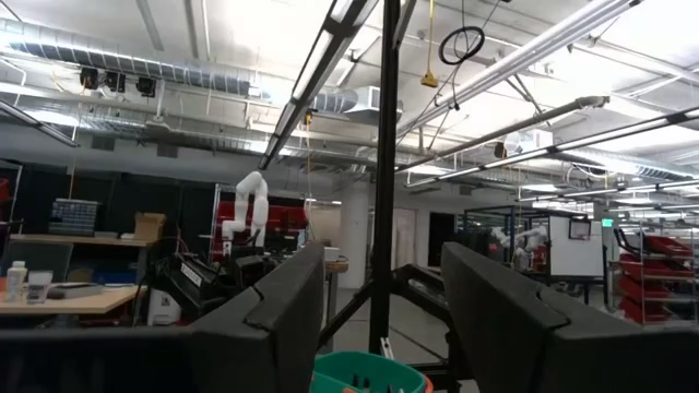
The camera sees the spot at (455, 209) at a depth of 5378 mm.
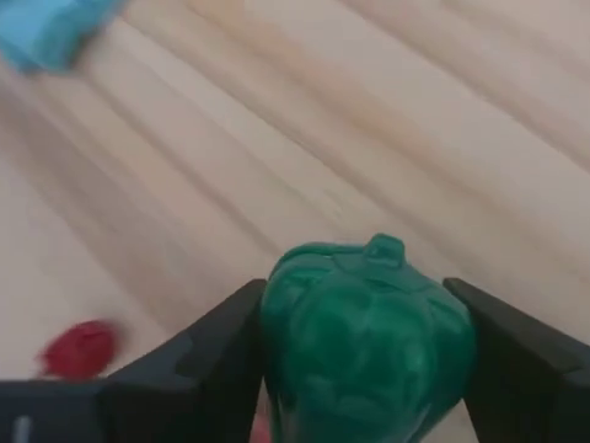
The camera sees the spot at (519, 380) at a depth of 66 mm.
